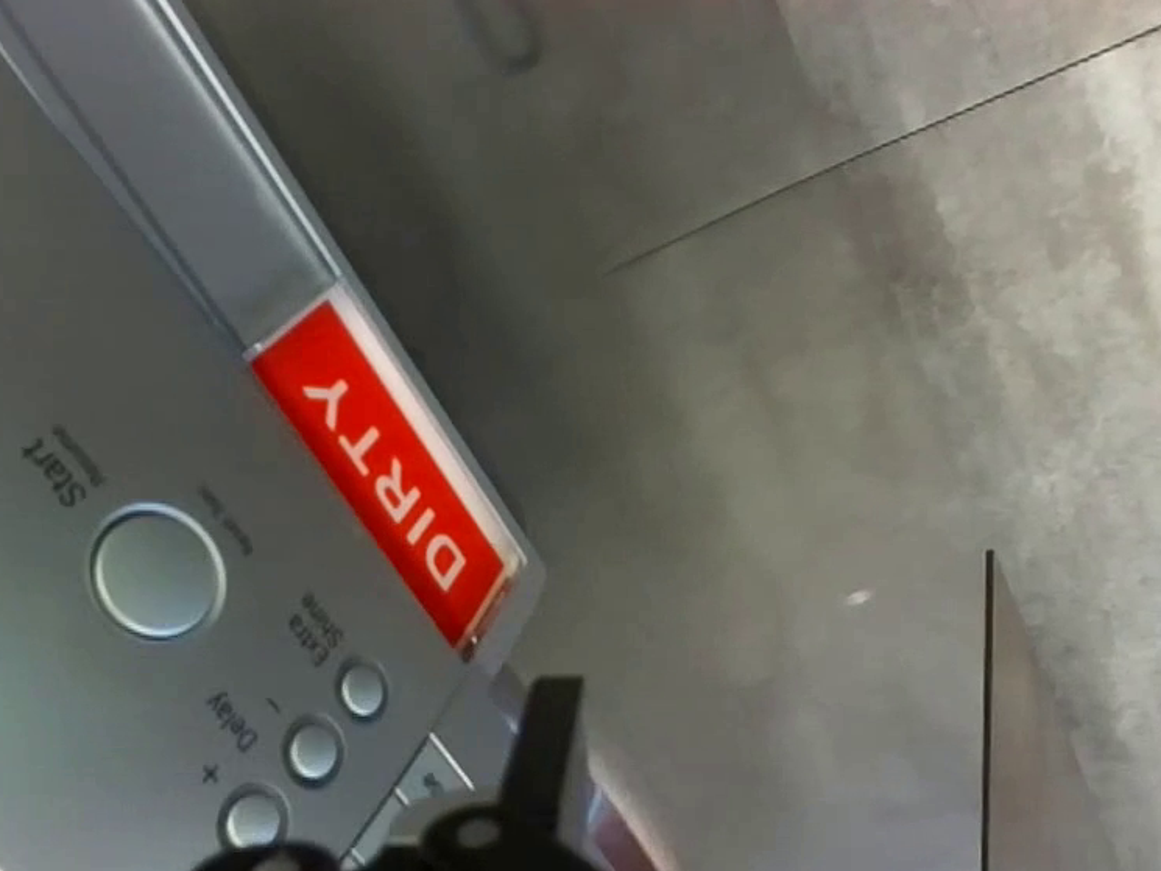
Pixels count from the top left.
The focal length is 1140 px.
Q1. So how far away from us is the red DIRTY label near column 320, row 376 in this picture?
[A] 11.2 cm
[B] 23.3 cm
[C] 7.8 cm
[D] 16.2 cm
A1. [B] 23.3 cm

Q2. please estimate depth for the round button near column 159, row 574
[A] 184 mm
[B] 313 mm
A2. [A] 184 mm

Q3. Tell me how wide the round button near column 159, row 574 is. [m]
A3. 0.020 m

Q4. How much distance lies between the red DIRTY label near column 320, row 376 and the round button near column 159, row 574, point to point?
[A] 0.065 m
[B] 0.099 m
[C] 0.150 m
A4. [A] 0.065 m

